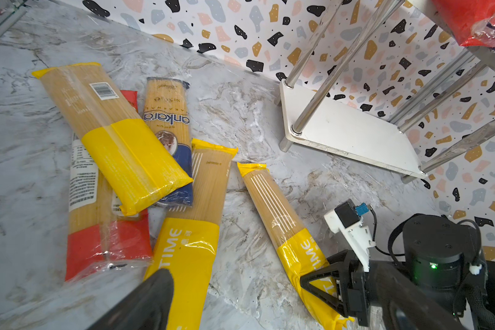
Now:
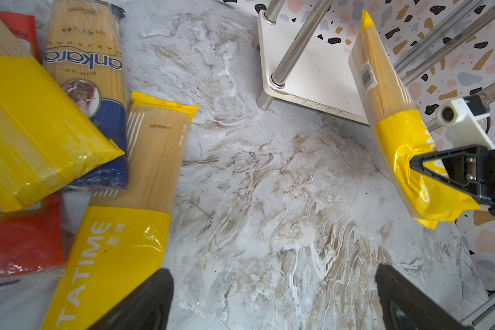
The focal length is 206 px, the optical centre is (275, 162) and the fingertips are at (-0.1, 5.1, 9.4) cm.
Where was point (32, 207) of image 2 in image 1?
[136, 215]
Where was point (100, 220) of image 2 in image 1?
[175, 227]
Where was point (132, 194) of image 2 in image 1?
[195, 210]
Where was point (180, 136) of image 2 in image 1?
[227, 170]
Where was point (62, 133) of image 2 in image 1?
[160, 166]
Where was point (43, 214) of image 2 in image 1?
[140, 220]
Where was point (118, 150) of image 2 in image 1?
[190, 178]
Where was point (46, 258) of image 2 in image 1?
[143, 250]
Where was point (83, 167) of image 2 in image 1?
[170, 189]
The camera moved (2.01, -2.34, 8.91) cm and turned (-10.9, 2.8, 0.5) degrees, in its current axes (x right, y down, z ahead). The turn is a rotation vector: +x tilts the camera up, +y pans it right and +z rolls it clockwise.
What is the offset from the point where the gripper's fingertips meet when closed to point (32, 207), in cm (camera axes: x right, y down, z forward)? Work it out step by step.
Same point in image 1: (136, 215)
Lens distortion: small
Without the rotation = (136, 215) rotated by (10.9, -2.8, -0.5) degrees = (126, 177)
Shift in x = 126 - 32 = 94 px
Pixels from centre = 126 - 275 = -149 px
Depth = (focal length · move right - pixels from centre · move ahead) / shift = (206 · 2.01 - (-149) · 8.91) / 94 = (414.06 - (-1327.59)) / 94 = 1741.65 / 94 = 18.5 cm
Right of the camera ≈ -21.9 cm
Down from the camera ≈ 3.7 cm
From the fingertips = (right, down, depth) - fingertips = (-21.9, 3.7, 18.5) - (-0.1, 5.1, 9.4) = (-21.8, -1.4, 9.1) cm
Between the fingers? no
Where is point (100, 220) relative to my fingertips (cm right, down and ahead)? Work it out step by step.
Same point in image 1: (175, 227)
Lens distortion: small
Without the rotation = (175, 227) rotated by (10.9, -2.8, -0.5) degrees = (167, 188)
Shift in x = 167 - 100 = 67 px
Pixels from centre = 167 - 275 = -108 px
Depth = (focal length · move right - pixels from centre · move ahead) / shift = (206 · 2.01 - (-108) · 8.91) / 67 = (414.06 - (-962.28)) / 67 = 1376.34 / 67 = 20.5 cm
Right of the camera ≈ -17.4 cm
Down from the camera ≈ 5.4 cm
From the fingertips = (right, down, depth) - fingertips = (-17.4, 5.4, 20.5) - (-0.1, 5.1, 9.4) = (-17.3, 0.3, 11.1) cm
Between the fingers? no
